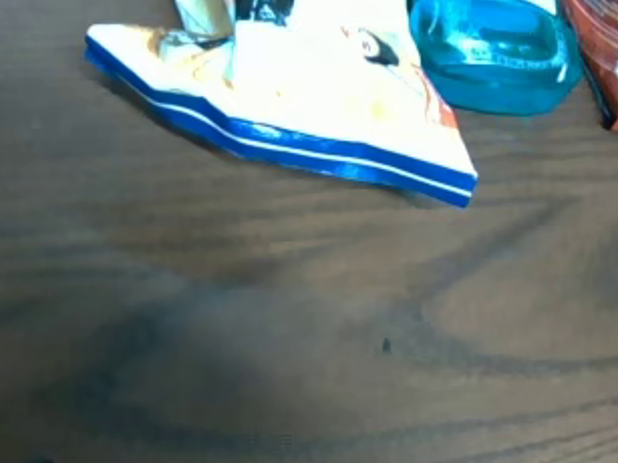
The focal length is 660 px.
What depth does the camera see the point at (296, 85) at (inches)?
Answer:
Around 8.9in.
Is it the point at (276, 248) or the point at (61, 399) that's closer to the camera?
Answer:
The point at (61, 399) is nearer the lens.
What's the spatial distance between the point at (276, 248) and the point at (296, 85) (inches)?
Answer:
roughly 2.3in
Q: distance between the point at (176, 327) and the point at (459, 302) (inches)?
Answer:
It's about 4.2in.
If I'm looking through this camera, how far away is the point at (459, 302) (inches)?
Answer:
Around 9.8in.
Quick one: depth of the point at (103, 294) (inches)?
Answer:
Its depth is about 8.7in.
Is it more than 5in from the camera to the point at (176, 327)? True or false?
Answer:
true
